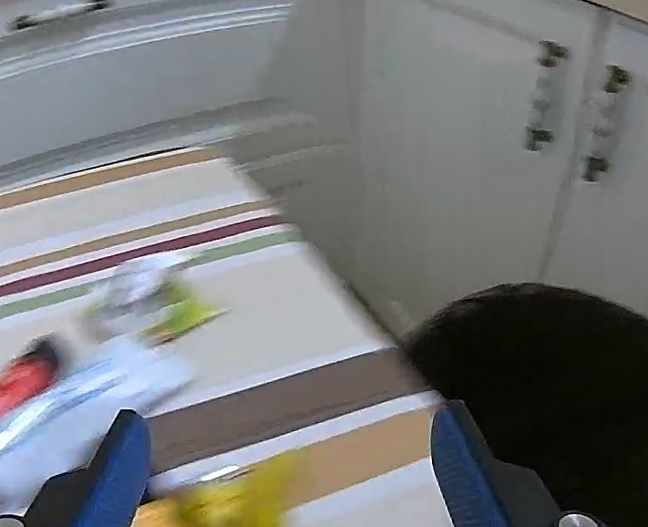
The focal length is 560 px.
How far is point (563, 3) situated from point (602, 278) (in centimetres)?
28.3

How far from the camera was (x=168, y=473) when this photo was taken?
0.199m

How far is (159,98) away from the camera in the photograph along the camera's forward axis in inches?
27.19

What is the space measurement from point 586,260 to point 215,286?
430 millimetres

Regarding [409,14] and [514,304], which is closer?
[514,304]

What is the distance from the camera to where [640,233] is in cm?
48.1

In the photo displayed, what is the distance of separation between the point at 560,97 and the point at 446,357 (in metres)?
0.314

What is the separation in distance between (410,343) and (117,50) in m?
0.520

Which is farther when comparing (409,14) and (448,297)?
(448,297)

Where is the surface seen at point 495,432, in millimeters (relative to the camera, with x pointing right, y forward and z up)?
(147, 445, -142)

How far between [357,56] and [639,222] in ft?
1.616

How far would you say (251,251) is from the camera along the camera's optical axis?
314 mm

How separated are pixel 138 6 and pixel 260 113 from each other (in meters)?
0.244

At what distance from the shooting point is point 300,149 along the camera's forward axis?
85.5cm

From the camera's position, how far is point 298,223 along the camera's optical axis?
3.077 ft

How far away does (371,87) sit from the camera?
31.79 inches

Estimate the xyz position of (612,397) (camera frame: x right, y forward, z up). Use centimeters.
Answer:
(23.4, 39.8, -10.5)

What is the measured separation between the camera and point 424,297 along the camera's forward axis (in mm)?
861

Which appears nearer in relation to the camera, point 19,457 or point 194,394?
point 19,457

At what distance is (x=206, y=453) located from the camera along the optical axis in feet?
0.680

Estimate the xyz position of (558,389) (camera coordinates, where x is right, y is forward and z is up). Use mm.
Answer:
(193, 421, -101)

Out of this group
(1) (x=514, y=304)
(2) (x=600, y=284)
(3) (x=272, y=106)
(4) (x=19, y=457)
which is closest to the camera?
(4) (x=19, y=457)

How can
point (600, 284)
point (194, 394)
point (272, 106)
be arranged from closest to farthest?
point (194, 394)
point (600, 284)
point (272, 106)
